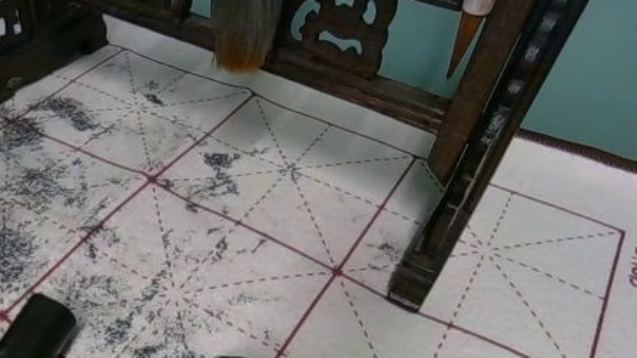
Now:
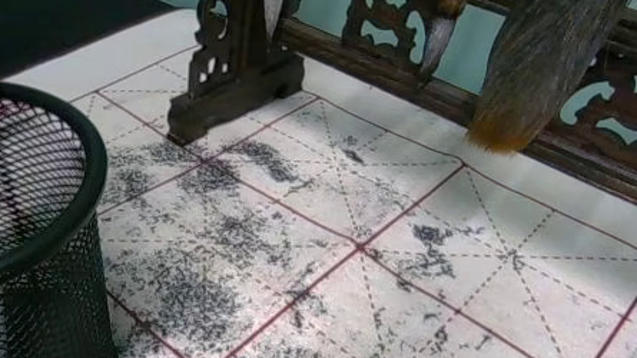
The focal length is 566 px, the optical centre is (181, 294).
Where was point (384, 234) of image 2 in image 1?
[176, 164]
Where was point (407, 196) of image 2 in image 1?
[199, 129]
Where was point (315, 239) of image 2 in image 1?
[111, 178]
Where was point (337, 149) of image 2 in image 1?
[138, 95]
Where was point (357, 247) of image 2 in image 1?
[149, 179]
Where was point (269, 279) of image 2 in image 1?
[65, 219]
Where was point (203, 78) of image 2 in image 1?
out of view
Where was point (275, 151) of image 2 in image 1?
[79, 103]
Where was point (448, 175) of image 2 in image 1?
[239, 105]
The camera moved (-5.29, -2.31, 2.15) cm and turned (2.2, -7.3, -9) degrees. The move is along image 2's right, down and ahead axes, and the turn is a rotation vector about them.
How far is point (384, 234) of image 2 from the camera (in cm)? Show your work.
Same point in image 1: (176, 164)
Lens distortion: small
With the camera's turn undone = (176, 164) rotated by (-2.2, 7.3, 9) degrees = (267, 192)
Shift in x = 267 - 384 = -117 px
Pixels from centre = 267 - 181 = 86 px
Depth = (focal length × move right - pixels from centre × move ahead) / shift = (566 × (-5.29) - 86 × 2.15) / (-117) = (-2994.14 - 184.9) / (-117) = -3179.04 / (-117) = 27.2 cm
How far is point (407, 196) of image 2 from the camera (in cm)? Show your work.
Same point in image 1: (199, 129)
Lens distortion: small
With the camera's turn undone = (199, 129) rotated by (-2.2, 7.3, 9) degrees = (295, 161)
Shift in x = 295 - 407 = -112 px
Pixels from centre = 295 - 181 = 114 px
Depth = (focal length × move right - pixels from centre × move ahead) / shift = (566 × (-5.29) - 114 × 2.15) / (-112) = (-2994.14 - 245.1) / (-112) = -3239.24 / (-112) = 28.9 cm
